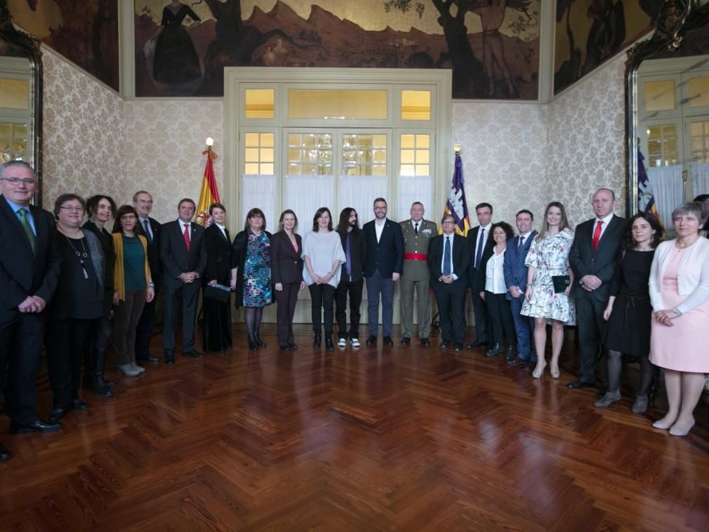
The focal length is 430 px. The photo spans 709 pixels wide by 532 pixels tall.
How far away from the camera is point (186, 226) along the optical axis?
15.0ft

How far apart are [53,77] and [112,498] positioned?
16.3 feet

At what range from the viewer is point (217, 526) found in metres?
1.87

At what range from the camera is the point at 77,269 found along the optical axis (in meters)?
2.99

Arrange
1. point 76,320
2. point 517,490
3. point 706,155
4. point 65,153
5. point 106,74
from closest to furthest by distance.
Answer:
point 517,490
point 76,320
point 706,155
point 65,153
point 106,74

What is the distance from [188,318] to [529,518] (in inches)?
150

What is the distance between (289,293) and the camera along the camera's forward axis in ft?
16.4

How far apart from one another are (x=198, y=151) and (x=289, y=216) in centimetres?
275

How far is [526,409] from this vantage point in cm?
338

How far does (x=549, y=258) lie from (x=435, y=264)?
56.0 inches

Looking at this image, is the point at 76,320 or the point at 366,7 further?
the point at 366,7

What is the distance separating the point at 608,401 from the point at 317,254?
3143 millimetres

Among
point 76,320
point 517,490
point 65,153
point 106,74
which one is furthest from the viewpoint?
point 106,74

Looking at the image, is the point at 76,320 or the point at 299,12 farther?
the point at 299,12

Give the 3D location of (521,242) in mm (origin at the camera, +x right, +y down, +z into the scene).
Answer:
(1779, -247, 4689)

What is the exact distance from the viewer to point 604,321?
12.1 ft

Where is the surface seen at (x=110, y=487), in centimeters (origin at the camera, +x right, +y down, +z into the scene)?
(-123, 112, 215)

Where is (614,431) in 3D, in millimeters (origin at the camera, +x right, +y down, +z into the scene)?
(1776, 1130, 3038)

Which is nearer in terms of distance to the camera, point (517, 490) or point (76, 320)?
point (517, 490)

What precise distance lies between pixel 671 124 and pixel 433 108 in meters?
3.37

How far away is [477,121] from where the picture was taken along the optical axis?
6884mm

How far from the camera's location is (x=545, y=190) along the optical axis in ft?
22.6

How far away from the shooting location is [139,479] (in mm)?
2224
